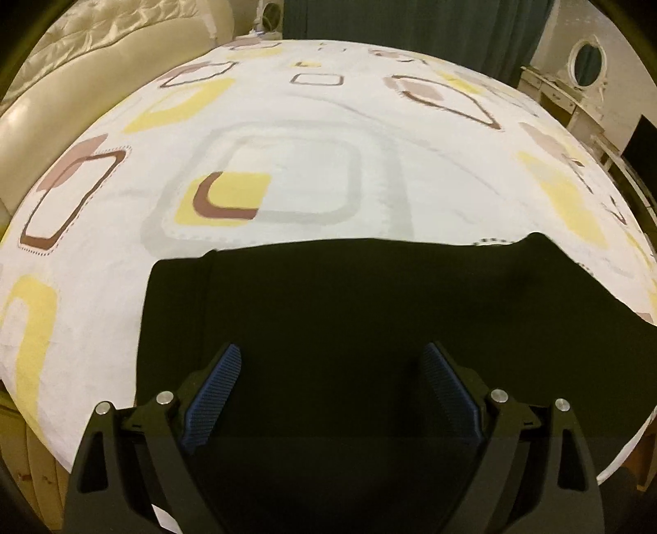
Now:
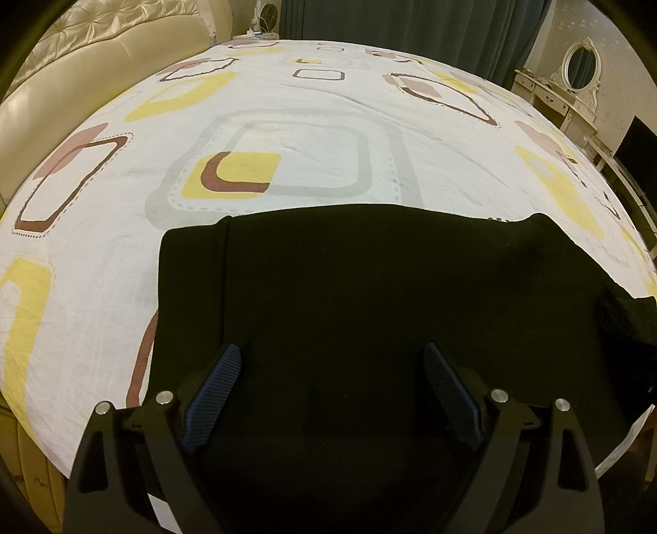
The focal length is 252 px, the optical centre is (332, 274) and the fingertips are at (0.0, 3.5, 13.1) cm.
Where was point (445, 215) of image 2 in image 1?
[431, 245]
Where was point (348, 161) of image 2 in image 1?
[338, 180]
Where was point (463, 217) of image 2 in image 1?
[451, 246]
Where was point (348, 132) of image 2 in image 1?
[340, 147]
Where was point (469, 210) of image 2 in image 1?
[462, 231]
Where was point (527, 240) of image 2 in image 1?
[518, 266]
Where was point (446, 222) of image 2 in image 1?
[432, 252]
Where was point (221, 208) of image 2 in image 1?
[211, 237]
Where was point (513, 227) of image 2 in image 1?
[505, 250]
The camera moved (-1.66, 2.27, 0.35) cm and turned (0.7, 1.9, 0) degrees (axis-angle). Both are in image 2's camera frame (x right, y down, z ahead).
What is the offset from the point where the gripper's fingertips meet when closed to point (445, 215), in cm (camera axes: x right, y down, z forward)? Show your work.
Same point in image 1: (431, 245)
Lens distortion: too large to triangulate
Estimated depth ≈ 14.5 cm
Right of the camera ≈ 7.2 cm
Down from the camera ≈ -3.8 cm
Offset = (right, down, depth) - fingertips = (7.2, -3.8, 14.5) - (0.0, 3.5, 13.1) = (7.2, -7.3, 1.4) cm
Between the fingers? no
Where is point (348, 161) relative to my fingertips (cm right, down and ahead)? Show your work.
Same point in image 1: (338, 180)
Lens distortion: too large to triangulate
Estimated depth ≈ 21.8 cm
Right of the camera ≈ 1.5 cm
Down from the camera ≈ -10.6 cm
Offset = (right, down, depth) - fingertips = (1.5, -10.6, 21.8) - (0.0, 3.5, 13.1) = (1.5, -14.1, 8.7) cm
Between the fingers? no
